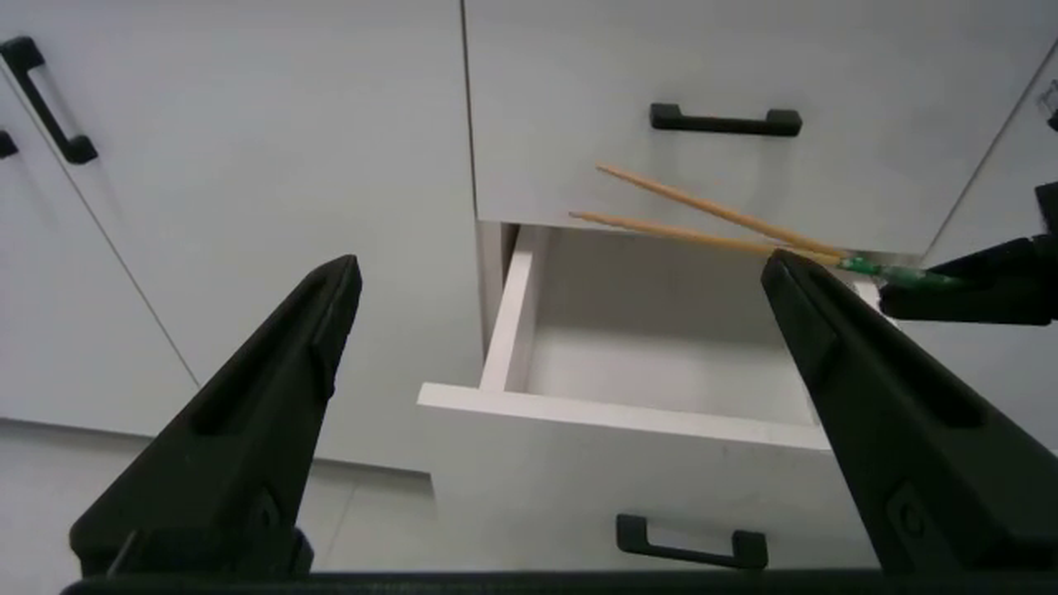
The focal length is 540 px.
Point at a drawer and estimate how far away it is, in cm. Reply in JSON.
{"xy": [901, 73], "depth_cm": 34.8}
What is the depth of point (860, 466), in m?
0.095
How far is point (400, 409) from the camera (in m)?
0.630
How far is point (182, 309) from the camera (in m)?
0.568
